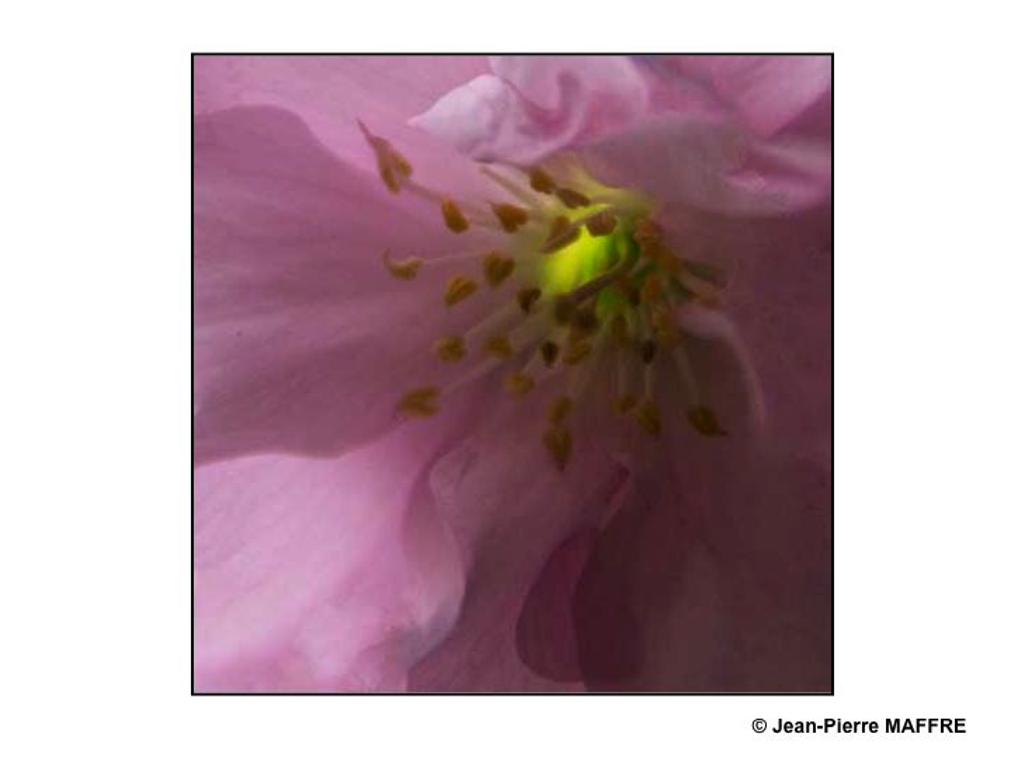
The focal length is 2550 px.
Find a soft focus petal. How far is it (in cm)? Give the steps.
Location: (301, 291)
Edges: (278, 111), (323, 451)
Size in pixels = √((323 − 278)² + (451 − 111)²) = 343 px
Actual size ≈ 1.5 cm
Depth = focal length × actual size / size in pixels = 2550 × 1.5 / 343 = 11.2 cm
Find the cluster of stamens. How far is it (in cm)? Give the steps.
Location: (562, 294)
Edges: (362, 131), (722, 431)
Size in pixels = √((722 − 362)² + (431 − 131)²) = 469 px
Actual size ≈ 2.0 cm
Depth = focal length × actual size / size in pixels = 2550 × 2.0 / 469 = 10.9 cm
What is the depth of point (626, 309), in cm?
11.2
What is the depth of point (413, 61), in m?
0.106
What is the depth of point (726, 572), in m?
0.109
